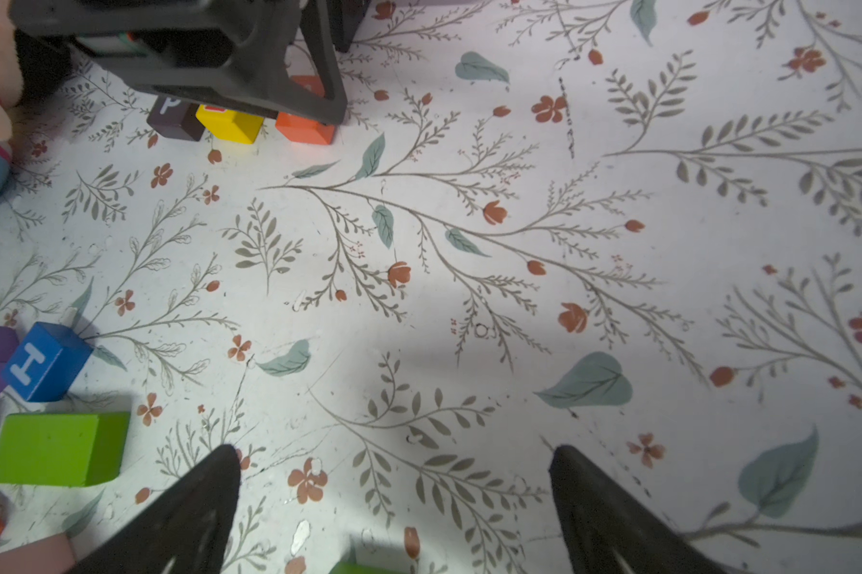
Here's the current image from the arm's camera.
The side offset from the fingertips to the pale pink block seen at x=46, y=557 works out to 6.1 inches to the left.
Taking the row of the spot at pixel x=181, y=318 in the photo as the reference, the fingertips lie below it.
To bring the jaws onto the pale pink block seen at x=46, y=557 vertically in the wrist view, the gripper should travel 3.1 inches down.
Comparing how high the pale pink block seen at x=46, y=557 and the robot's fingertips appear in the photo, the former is lower.
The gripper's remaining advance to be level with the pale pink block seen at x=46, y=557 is 0.5 inches.
